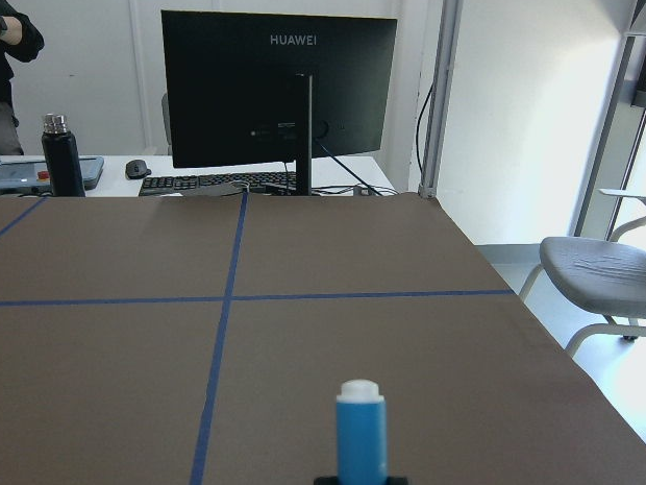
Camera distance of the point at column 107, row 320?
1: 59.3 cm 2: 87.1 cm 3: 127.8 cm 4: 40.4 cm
1
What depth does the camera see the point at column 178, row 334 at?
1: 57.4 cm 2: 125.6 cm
1
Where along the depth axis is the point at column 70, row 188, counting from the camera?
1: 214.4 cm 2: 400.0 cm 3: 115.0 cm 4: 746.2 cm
3
